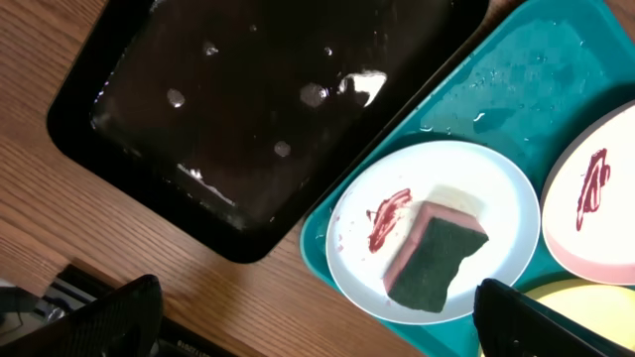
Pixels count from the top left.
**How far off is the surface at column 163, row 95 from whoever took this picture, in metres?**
0.251 m.

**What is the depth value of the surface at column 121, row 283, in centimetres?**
32.1 cm.

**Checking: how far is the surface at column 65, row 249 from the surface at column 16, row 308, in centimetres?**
9.5 cm.

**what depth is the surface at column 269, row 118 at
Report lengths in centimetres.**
26.0 cm.

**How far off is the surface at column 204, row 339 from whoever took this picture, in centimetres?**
35.1 cm.

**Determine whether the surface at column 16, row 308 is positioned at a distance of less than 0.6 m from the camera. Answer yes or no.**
Yes.

